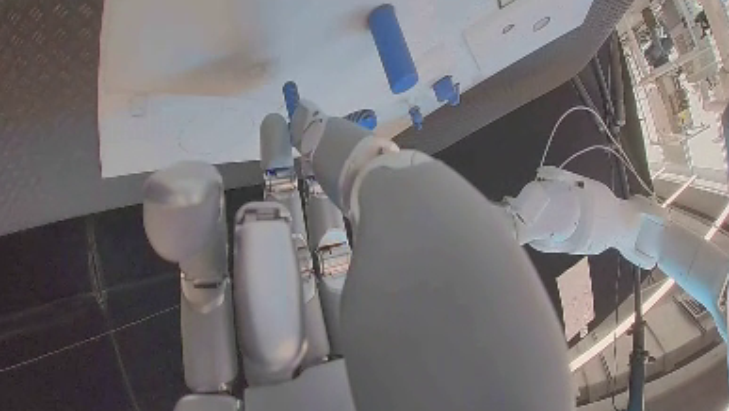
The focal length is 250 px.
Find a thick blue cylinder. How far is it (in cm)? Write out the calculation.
Pixel: (394, 55)
Endpoints: (378, 8), (407, 88)
Apparent size = √((407 − 378)² + (88 − 8)²) = 85 px
True size ≈ 4.2 cm
Distance = focal length × true size ÷ apparent size = 250 × 4.2 ÷ 85 = 12.4 cm
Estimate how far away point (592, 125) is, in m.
0.59
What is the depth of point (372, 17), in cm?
13.1
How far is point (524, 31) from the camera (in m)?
0.22
